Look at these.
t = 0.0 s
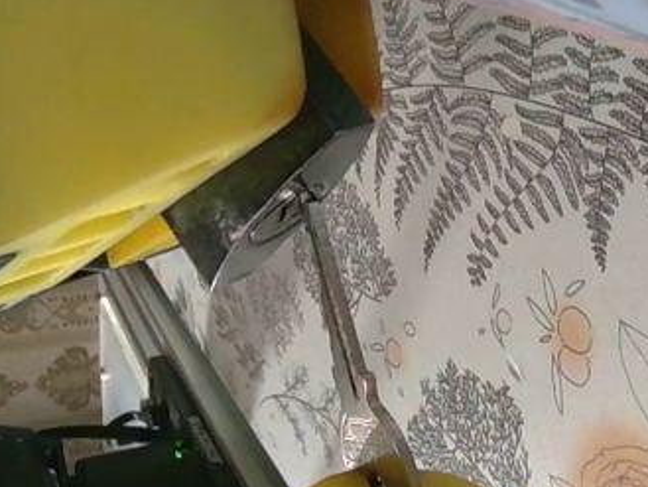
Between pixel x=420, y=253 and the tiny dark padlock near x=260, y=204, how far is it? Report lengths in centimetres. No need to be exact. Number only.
13
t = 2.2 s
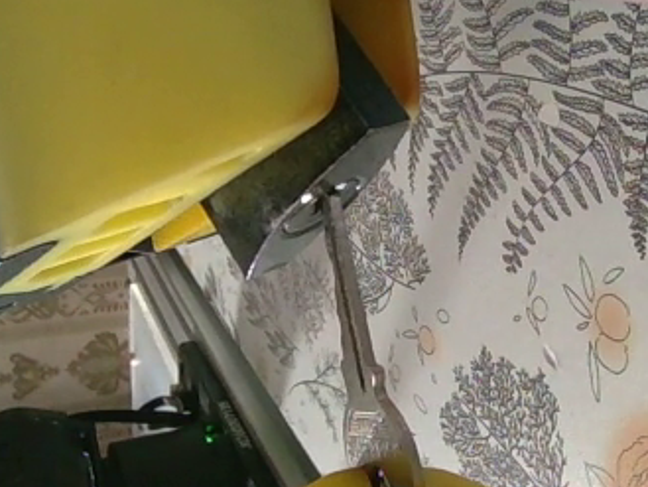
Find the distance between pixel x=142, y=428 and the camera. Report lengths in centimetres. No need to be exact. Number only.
47
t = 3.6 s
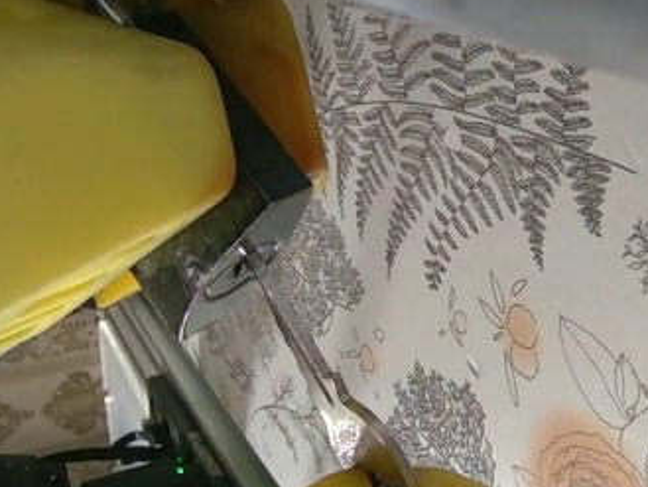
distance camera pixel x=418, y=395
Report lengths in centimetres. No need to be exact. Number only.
22
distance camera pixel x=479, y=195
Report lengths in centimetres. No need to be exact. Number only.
18
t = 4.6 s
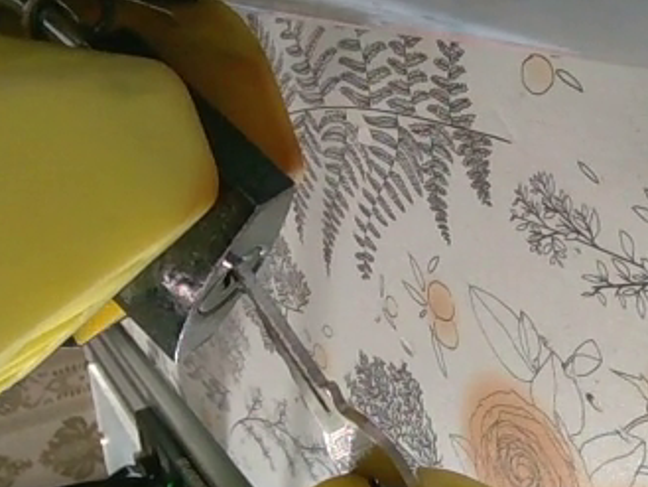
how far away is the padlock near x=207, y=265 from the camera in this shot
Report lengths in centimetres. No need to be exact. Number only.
10
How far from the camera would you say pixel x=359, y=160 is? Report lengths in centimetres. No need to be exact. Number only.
21
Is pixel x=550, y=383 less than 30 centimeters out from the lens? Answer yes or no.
yes
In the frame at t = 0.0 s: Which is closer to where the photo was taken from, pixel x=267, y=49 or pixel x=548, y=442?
pixel x=267, y=49
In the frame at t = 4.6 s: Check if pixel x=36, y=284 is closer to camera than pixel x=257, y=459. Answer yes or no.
yes
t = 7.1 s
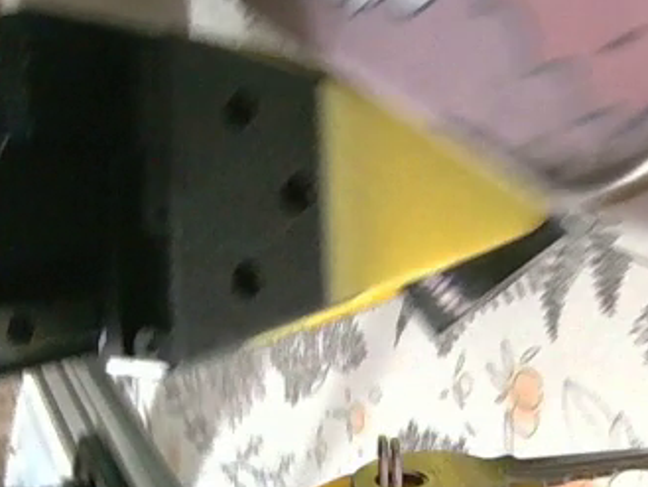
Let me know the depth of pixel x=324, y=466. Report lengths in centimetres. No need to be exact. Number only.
29
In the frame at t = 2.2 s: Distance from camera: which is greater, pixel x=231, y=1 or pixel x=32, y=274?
pixel x=32, y=274
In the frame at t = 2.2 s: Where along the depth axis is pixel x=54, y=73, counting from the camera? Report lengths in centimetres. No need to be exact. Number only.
8
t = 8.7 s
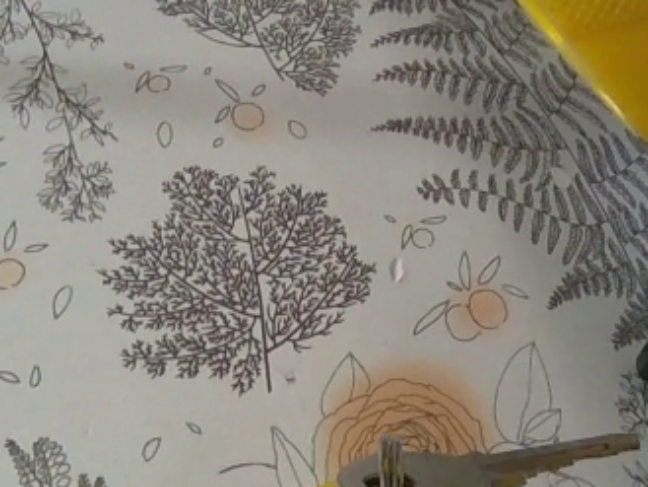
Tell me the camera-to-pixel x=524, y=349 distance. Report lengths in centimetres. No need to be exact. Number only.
19
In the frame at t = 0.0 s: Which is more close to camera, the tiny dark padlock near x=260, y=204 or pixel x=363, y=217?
tiny dark padlock near x=260, y=204
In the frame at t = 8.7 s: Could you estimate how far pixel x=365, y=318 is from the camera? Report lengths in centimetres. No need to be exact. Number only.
19
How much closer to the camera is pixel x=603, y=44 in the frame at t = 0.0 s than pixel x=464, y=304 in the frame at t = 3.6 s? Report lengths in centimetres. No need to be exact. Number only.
5
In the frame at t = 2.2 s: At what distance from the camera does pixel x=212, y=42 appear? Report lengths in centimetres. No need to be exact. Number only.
7
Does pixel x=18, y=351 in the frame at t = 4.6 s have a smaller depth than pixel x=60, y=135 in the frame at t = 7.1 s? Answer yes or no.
yes
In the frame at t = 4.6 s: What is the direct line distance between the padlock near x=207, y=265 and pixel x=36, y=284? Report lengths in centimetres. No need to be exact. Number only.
2
